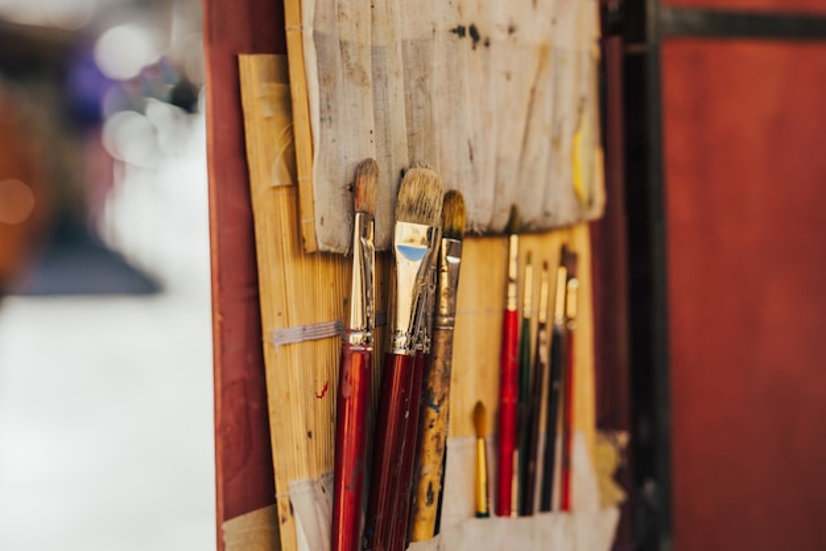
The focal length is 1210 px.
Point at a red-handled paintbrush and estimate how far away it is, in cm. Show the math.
Location: (509, 377)
Endpoints: (504, 514), (515, 205)
Size in pixels = √((515 − 504)² + (514 − 205)²) = 309 px
Physical size ≈ 14.1 cm
Distance = focal length × physical size ÷ size in pixels = 1210 × 14.1 ÷ 309 = 55.2 cm
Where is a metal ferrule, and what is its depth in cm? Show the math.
Location: (362, 283)
Endpoints: (360, 345), (364, 213)
Size in pixels = √((364 − 360)² + (345 − 213)²) = 132 px
Physical size ≈ 5.3 cm
Distance = focal length × physical size ÷ size in pixels = 1210 × 5.3 ÷ 132 = 48.6 cm
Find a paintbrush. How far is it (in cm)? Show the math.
Location: (440, 373)
Endpoints: (421, 539), (455, 190)
Size in pixels = √((455 − 421)² + (539 − 190)²) = 351 px
Physical size ≈ 14.9 cm
Distance = focal length × physical size ÷ size in pixels = 1210 × 14.9 ÷ 351 = 51.4 cm
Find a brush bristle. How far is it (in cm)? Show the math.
Location: (420, 197)
Endpoints: (417, 222), (422, 168)
Size in pixels = √((422 − 417)² + (222 − 168)²) = 54 px
Physical size ≈ 2.2 cm
Distance = focal length × physical size ÷ size in pixels = 1210 × 2.2 ÷ 54 = 49.3 cm
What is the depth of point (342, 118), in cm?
49.4
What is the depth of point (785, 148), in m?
0.684
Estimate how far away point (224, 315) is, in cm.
49.9
